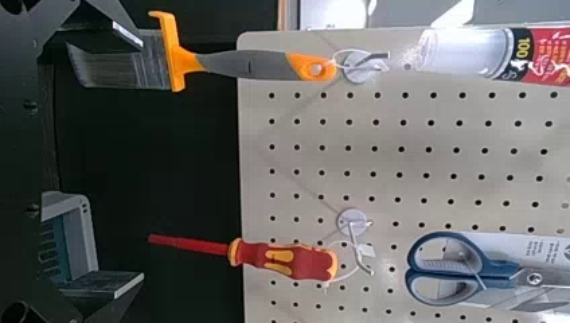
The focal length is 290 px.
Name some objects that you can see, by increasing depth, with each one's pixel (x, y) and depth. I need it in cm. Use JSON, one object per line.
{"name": "blue handled scissors", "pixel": [473, 272], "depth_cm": 24.2}
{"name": "orange and gray paintbrush", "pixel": [163, 63], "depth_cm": 25.0}
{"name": "red and yellow screwdriver", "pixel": [297, 261], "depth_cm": 25.9}
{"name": "beige pegboard", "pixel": [420, 155], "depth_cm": 31.9}

